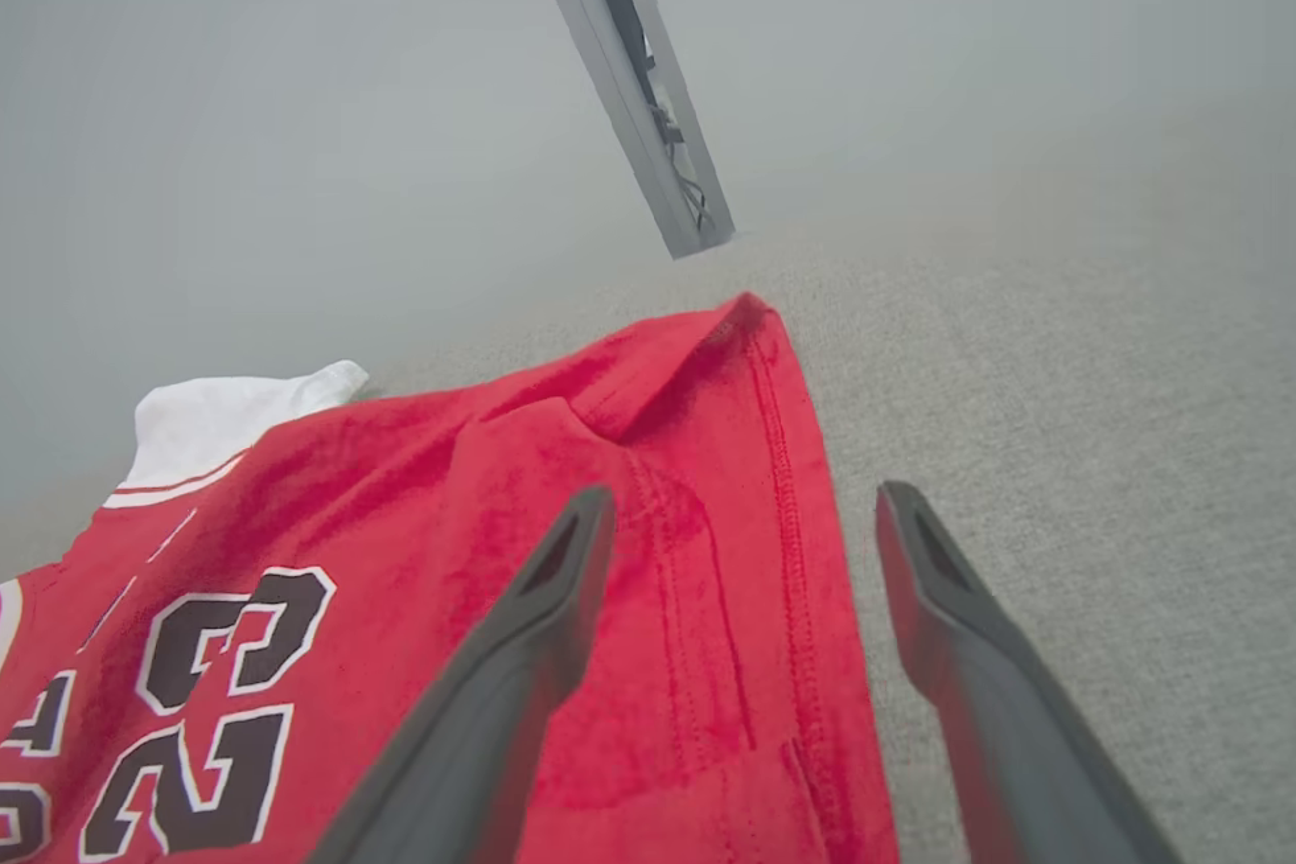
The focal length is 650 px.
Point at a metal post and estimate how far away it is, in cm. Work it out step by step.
Location: (634, 64)
Opposite edges: (597, 92), (675, 57)
Size in the image = sqrt((675 - 597)^2 + (92 - 57)^2) = 85 px
True size ≈ 7.5 cm
Distance from the camera = focal length * true size / size in the image = 650 * 7.5 / 85 = 57.4 cm
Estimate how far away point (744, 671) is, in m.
0.16
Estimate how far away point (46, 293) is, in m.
0.65
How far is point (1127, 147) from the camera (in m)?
0.31
